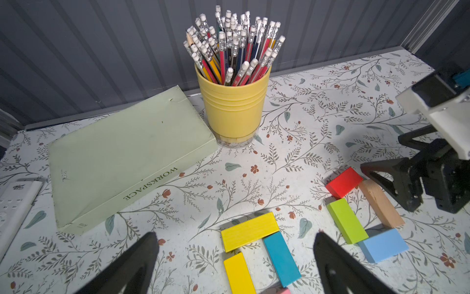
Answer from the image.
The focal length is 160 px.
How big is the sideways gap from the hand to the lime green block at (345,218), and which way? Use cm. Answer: Right: 18 centimetres.
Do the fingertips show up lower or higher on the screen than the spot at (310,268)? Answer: Higher.
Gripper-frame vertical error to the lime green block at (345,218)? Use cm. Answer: Down: 13 centimetres.
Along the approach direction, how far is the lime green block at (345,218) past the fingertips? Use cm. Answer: Roughly 13 centimetres.
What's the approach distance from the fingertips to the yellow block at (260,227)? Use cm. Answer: Roughly 12 centimetres.
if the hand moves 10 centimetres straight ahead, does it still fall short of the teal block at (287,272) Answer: No.
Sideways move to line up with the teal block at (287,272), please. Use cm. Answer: Right: 8 centimetres.
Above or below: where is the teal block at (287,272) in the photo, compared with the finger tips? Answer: Below.
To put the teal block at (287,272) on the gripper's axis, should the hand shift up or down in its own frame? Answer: Down.
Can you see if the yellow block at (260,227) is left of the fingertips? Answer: No.
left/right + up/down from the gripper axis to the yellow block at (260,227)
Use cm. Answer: Right: 4 centimetres / down: 14 centimetres.
